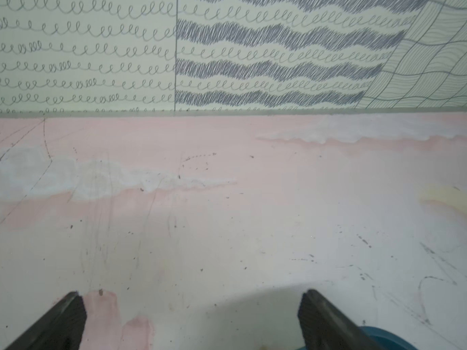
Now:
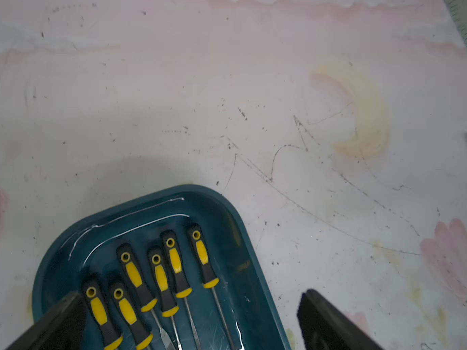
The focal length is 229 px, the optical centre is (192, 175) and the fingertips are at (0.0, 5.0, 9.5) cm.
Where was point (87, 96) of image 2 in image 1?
[217, 225]
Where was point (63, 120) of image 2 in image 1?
[199, 248]
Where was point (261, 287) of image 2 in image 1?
out of view
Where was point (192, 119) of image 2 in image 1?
[315, 247]
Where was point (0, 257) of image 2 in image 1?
out of view
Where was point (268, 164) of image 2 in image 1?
[416, 300]
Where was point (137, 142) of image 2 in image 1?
[267, 270]
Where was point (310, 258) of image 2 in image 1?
out of view
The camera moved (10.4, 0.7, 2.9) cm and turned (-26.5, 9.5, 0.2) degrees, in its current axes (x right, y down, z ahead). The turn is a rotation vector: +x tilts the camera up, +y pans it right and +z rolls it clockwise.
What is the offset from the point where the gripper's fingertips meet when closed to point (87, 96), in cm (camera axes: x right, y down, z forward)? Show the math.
In image 1: (217, 225)
Lens distortion: small
Without the rotation = (217, 225) rotated by (26.5, -9.5, -0.2) degrees = (178, 117)
Parallax in x = 178 - 87 = 91 px
Pixels from centre = 178 - 192 = -14 px
Depth = (focal length * move right - pixels from centre * move ahead) / parallax = (229 * 10.4 - (-14) * 2.9) / 91 = (2381.6 - (-40.6)) / 91 = 2422.2 / 91 = 26.6 cm
Right of the camera ≈ -12.2 cm
Down from the camera ≈ -8.6 cm
Offset = (right, down, depth) - fingertips = (-12.2, -8.6, 26.6) - (0.0, 5.0, 9.5) = (-12.2, -13.6, 17.1) cm
Is that point where the fingertips would close? no
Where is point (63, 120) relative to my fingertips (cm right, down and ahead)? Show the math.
In image 1: (199, 248)
Lens distortion: small
Without the rotation = (199, 248) rotated by (26.5, -9.5, -0.2) degrees = (161, 139)
Parallax in x = 161 - 63 = 98 px
Pixels from centre = 161 - 192 = -31 px
Depth = (focal length * move right - pixels from centre * move ahead) / parallax = (229 * 10.4 - (-31) * 2.9) / 98 = (2381.6 - (-89.9)) / 98 = 2471.5 / 98 = 25.2 cm
Right of the camera ≈ -14.1 cm
Down from the camera ≈ -5.6 cm
Offset = (right, down, depth) - fingertips = (-14.1, -5.6, 25.2) - (0.0, 5.0, 9.5) = (-14.1, -10.6, 15.7) cm
Is that point where the fingertips would close? no
